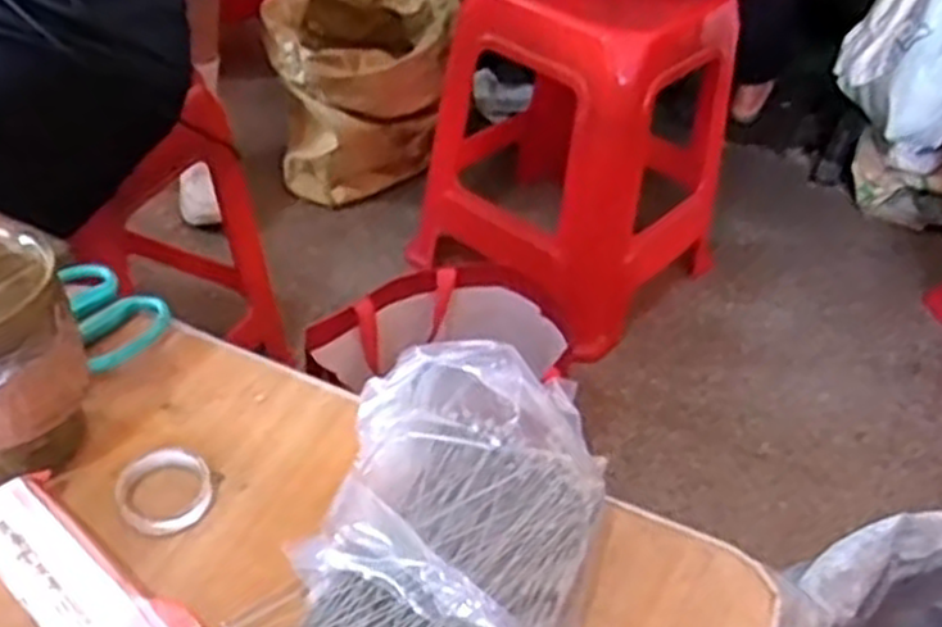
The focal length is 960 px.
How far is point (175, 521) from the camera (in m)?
0.471
